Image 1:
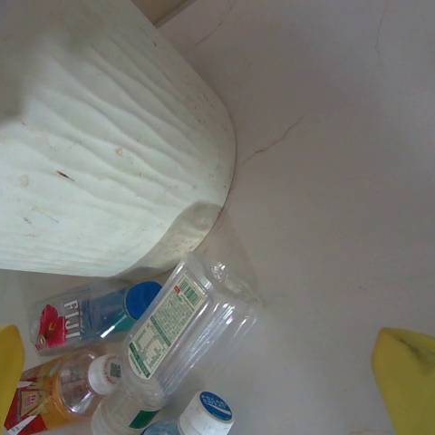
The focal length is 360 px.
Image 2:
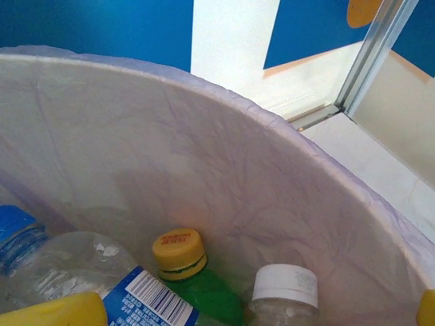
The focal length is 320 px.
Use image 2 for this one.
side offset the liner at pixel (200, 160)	28 mm left.
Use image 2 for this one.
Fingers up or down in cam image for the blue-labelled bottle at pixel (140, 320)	Down.
